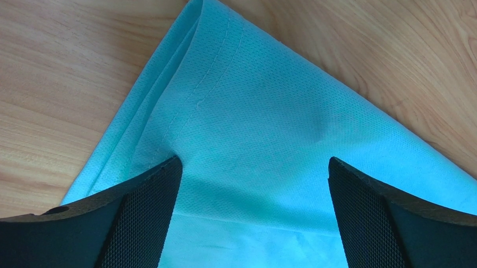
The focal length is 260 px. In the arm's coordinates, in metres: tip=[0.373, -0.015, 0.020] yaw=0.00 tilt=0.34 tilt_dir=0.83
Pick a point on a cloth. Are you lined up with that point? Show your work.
Cloth: pixel (233, 105)
Going straight down, the gripper lands at: (252, 155)
Error right in the image ≈ -0.010 m
Error up in the image ≈ 0.036 m
Image right, in the arm's axes = (cos(yaw), sin(yaw)) = (cos(0.00), sin(0.00)) = (1.000, 0.000)
Image up, in the arm's axes = (-sin(yaw), cos(yaw)) = (0.000, 1.000)
Move = error right * image right + error up * image up = -0.010 * (1.000, 0.000) + 0.036 * (0.000, 1.000) = (-0.010, 0.036) m
Target = tip + move = (0.373, -0.015) + (-0.010, 0.036) = (0.363, 0.021) m
Length of the move = sqrt((-0.010)^2 + 0.036^2) = 0.037 m
Lined up (within 0.02 m)? 0.037 >= 0.02, so no
